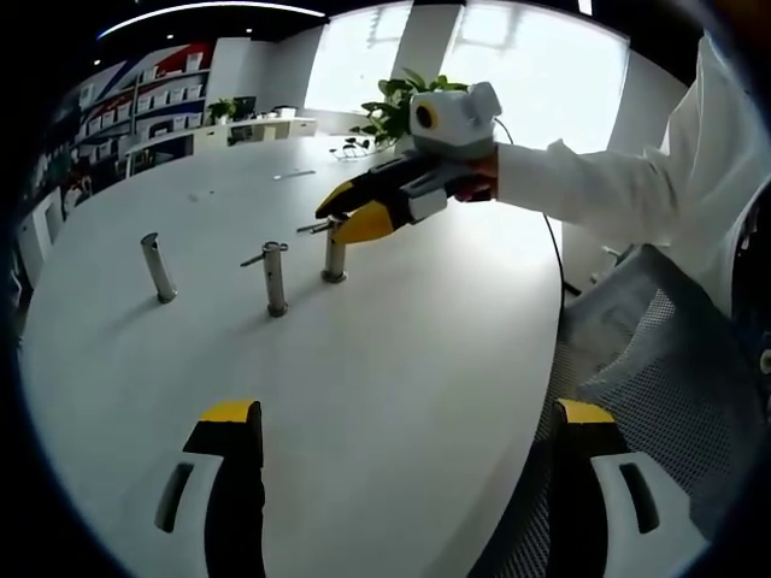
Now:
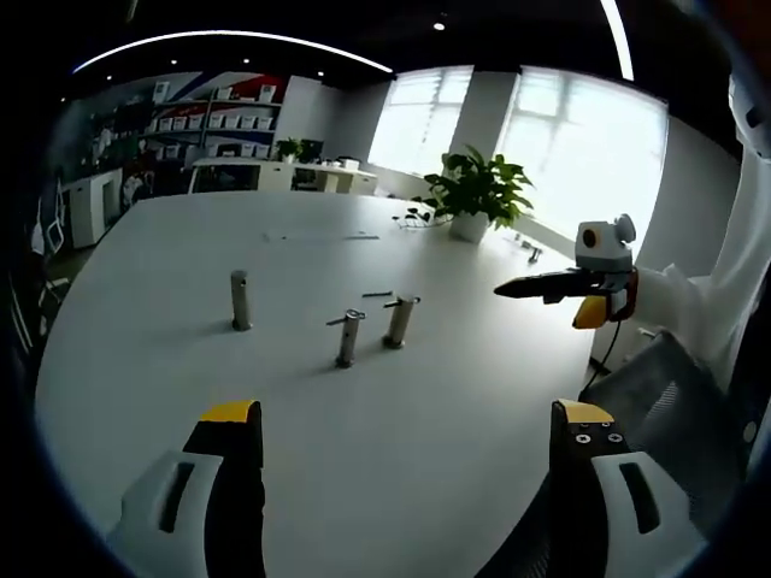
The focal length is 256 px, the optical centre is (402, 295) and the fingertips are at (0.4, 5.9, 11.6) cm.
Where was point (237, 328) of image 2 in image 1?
[163, 300]
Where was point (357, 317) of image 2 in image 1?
[276, 249]
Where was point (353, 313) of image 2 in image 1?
[271, 246]
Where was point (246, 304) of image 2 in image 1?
[164, 269]
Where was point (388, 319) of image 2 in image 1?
[323, 249]
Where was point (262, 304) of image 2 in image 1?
[186, 267]
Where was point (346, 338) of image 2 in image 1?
[270, 279]
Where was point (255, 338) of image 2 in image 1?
[182, 306]
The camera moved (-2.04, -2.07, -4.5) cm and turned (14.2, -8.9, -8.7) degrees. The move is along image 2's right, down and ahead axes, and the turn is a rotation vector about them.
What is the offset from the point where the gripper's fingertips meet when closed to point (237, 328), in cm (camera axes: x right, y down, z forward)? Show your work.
In image 1: (163, 300)
Lens distortion: too large to triangulate
Estimated depth ≈ 24.4 cm
Right of the camera ≈ -18.5 cm
Down from the camera ≈ 3.7 cm
Offset = (right, down, depth) − fingertips = (-18.5, 3.7, 24.4) − (0.4, 5.9, 11.6) = (-18.9, -2.2, 12.8) cm
Between the fingers? no
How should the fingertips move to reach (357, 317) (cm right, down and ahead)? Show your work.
In image 1: (276, 249)
Lens distortion: too large to triangulate
Estimated depth ≈ 22.6 cm
Right of the camera = (x − centre x) × depth ÷ focal length = (357 − 402) × 22.6 ÷ 256 = -4.0 cm
Down from the camera = (y − centre y) × depth ÷ focal length = (317 − 295) × 22.6 ÷ 256 = 1.9 cm
Offset = (right, down, depth) − fingertips = (-4.0, 1.9, 22.6) − (0.4, 5.9, 11.6) = (-4.4, -4.0, 11.0) cm
Between the fingers? no
